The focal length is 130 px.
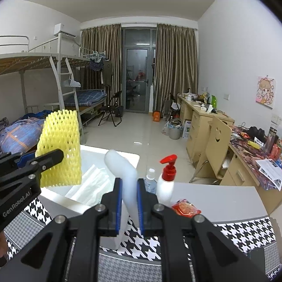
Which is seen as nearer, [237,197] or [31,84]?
[237,197]

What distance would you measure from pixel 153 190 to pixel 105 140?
6.799 feet

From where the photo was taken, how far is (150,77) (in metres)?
3.45

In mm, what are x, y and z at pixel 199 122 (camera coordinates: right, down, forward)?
(759, -241, 1592)

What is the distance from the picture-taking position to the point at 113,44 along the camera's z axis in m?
2.89

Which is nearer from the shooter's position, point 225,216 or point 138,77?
point 225,216

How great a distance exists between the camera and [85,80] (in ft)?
11.23

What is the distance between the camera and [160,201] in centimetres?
25.8

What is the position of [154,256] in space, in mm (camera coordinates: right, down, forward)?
(38, 262, 218)

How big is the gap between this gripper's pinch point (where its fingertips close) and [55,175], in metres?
0.10

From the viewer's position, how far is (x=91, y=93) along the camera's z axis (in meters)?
3.16

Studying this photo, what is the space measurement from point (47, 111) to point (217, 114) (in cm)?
244.1

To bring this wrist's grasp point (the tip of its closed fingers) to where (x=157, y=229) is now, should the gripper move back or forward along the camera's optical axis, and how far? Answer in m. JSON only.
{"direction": "back", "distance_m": 0.066}

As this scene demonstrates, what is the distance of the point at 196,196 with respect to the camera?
392 millimetres

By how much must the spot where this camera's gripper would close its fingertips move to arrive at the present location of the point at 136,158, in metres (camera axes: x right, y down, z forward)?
(0.000, -0.005, 0.166)

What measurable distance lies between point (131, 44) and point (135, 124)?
7.714ft

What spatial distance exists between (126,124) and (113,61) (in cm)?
187.6

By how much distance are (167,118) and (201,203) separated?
3.11 meters

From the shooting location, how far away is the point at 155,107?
3.60 m

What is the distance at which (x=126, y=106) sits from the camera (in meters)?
3.93

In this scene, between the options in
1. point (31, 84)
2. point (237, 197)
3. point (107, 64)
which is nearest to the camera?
point (237, 197)

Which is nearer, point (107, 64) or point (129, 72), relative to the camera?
point (107, 64)

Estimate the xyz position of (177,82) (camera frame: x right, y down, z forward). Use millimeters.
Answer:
(1014, -1573, 3267)

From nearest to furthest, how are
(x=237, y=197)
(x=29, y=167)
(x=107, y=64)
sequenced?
(x=29, y=167) < (x=237, y=197) < (x=107, y=64)

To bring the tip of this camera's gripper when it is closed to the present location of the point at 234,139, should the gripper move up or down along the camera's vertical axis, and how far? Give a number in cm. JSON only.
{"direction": "up", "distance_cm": 6.3}

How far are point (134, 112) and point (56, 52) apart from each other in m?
2.83

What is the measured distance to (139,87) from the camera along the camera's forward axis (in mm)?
3623
